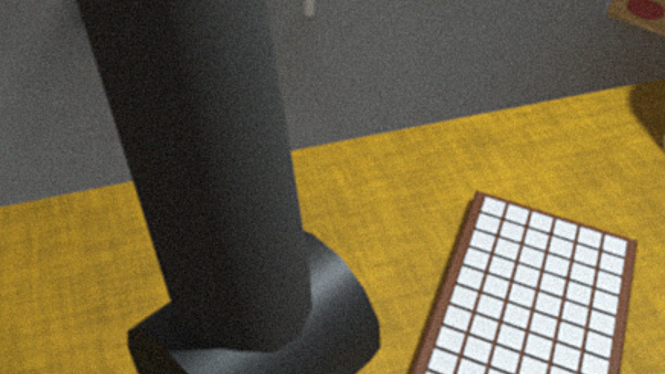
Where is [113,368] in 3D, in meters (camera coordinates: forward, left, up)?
(0.512, 0.146, -0.121)

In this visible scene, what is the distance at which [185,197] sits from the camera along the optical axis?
258 mm

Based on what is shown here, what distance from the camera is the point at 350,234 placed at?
60.6 cm

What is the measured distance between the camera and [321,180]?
64.4cm

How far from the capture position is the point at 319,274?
330mm

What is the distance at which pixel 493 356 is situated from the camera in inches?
20.44

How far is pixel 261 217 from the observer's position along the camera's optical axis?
272 millimetres

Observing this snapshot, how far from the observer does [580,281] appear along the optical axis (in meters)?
0.57

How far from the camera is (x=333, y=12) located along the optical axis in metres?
1.91

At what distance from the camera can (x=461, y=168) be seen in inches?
26.21
